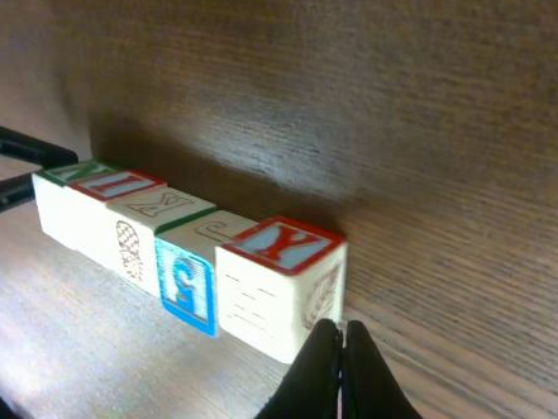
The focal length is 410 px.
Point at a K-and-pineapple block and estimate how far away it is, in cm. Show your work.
Location: (284, 260)
Opposite edges: (274, 358), (284, 217)
Apparent size = √((284 - 274)² + (358 - 217)²) = 141 px
Physical size ≈ 4.5 cm
Depth = focal length × physical size / apparent size = 410 × 4.5 / 141 = 13.1 cm
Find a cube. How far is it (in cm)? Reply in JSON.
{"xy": [51, 179], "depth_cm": 17.6}
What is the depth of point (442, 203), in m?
0.11
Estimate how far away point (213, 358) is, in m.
0.20
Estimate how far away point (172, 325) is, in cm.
21.1
